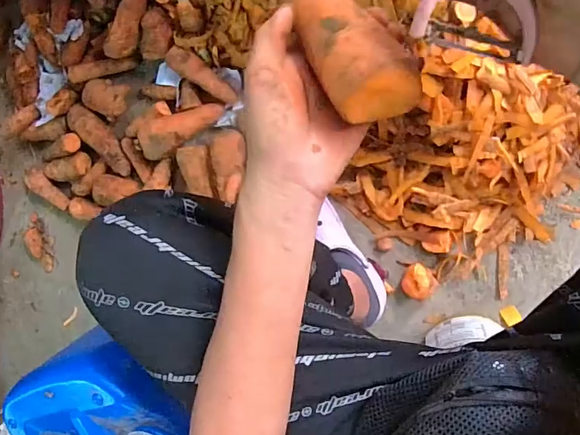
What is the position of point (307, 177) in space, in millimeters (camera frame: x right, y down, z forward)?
(10, -24, 284)

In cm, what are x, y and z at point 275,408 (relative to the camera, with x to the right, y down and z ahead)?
(-1.2, 13.2, 31.3)

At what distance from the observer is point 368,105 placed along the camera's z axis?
26.8 cm

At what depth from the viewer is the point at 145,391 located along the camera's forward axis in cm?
46.3

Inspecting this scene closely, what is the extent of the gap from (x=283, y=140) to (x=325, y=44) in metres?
0.063

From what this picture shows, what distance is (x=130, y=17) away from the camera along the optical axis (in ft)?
2.159

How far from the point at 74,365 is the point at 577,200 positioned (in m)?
0.698

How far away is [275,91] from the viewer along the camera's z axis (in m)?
0.264

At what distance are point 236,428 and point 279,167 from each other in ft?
0.574

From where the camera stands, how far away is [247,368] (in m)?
0.298

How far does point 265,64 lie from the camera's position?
0.881 feet

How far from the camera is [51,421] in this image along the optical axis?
0.499 meters

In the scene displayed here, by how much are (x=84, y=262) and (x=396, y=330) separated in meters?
0.508

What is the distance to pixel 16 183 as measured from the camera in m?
0.869

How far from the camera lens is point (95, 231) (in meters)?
0.331

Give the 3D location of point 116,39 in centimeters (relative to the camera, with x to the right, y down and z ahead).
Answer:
(-27.2, -27.9, 66.6)
